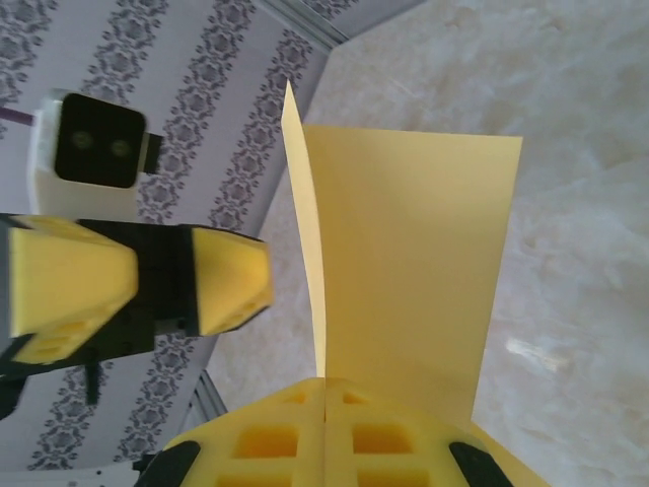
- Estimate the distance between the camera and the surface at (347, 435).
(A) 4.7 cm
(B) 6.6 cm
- B
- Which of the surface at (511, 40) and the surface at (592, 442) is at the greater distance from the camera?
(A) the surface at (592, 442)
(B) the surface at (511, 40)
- B
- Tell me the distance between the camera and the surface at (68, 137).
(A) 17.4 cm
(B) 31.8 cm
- A
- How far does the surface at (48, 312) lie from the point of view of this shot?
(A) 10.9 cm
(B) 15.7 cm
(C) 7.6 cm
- A
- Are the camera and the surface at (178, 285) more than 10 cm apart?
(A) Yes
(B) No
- A
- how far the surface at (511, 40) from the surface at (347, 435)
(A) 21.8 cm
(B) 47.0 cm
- B
